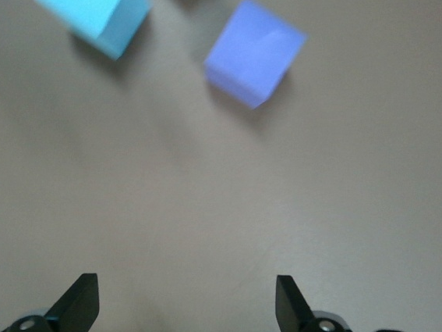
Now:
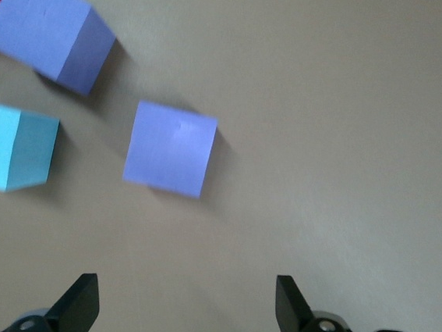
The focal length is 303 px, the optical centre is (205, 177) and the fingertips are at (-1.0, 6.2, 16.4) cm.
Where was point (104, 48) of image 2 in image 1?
out of view
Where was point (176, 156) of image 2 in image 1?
[259, 56]
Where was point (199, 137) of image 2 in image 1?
[285, 46]
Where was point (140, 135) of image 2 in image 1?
[235, 27]
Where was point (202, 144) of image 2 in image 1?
[285, 53]
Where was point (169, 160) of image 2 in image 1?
[252, 58]
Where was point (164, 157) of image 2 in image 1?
[249, 54]
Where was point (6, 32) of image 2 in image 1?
out of view
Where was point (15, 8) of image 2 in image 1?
out of view
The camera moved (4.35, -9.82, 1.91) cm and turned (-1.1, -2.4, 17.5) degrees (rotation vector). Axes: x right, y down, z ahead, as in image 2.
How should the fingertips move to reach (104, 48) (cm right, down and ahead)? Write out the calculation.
In image 1: out of view, so can't triangulate
Depth by eye ≈ 26.2 cm
Right of the camera ≈ -8.9 cm
Down from the camera ≈ -11.2 cm
From the fingertips = (right, down, depth) - fingertips = (-8.9, -11.2, 26.2) - (-1.0, 6.2, 16.4) = (-7.9, -17.4, 9.8) cm
Between the fingers? no
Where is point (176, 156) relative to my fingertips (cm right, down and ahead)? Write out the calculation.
In image 1: (259, 56)
Lens distortion: small
With the camera's turn undone = (259, 56) rotated by (1.1, 2.4, -17.5) degrees = (232, 36)
Disparity in y = 36 - 156 = -120 px
Pixels from centre = 36 - 177 = -141 px
Depth = (focal length * move down - pixels from centre * move ahead) / disparity = (303 * (-9.82) - (-141) * 1.91) / (-120) = (-2975.46 - (-269.31)) / (-120) = -2706.15 / (-120) = 22.6 cm
Right of the camera = (x - centre x) * depth / focal length = (176 - 205) * 22.6 / 303 = -2.2 cm
Down from the camera = (y - centre y) * depth / focal length = (156 - 177) * 22.6 / 303 = -1.6 cm
From the fingertips = (right, down, depth) - fingertips = (-2.2, -1.6, 22.6) - (-1.0, 6.2, 16.4) = (-1.2, -7.8, 6.2) cm
Between the fingers? no
